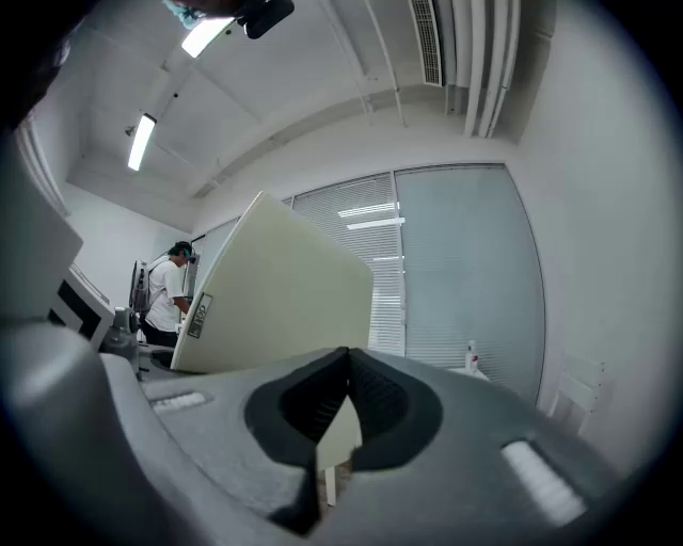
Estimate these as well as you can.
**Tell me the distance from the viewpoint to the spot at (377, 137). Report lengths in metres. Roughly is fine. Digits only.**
1.52

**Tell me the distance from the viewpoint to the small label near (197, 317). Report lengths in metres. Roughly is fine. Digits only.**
0.10

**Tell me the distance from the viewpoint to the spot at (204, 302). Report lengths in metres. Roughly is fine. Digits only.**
0.11

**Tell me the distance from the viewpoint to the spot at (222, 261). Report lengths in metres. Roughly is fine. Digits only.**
0.13

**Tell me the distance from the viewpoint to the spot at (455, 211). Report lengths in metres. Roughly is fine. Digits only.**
1.08

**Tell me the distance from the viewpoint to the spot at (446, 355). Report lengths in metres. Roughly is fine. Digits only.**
0.89

